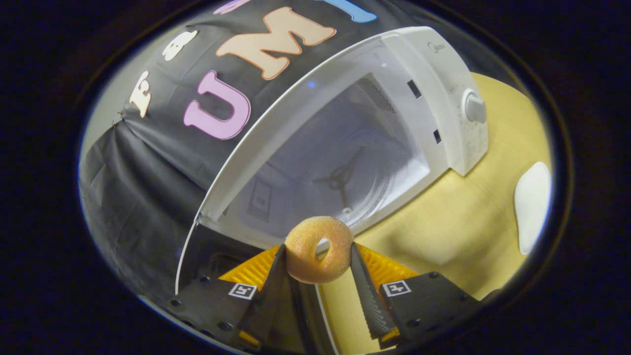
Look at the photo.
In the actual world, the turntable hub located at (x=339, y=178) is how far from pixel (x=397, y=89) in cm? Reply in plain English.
About 24.6 cm apart.
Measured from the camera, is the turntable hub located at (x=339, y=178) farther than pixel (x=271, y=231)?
yes
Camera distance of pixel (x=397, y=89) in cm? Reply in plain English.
Around 11.3 cm.
